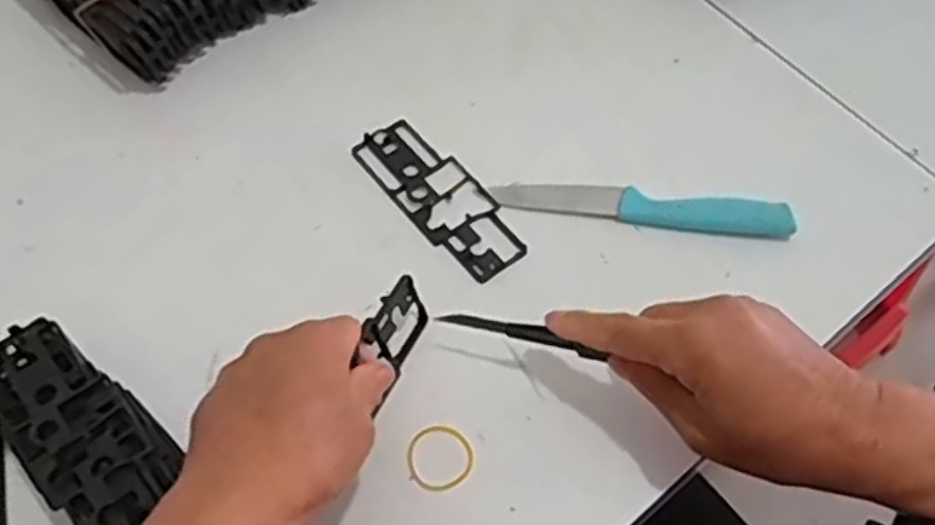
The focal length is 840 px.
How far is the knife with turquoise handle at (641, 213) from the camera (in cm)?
48.8
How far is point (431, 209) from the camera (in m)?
0.481
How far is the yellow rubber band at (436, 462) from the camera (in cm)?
40.4
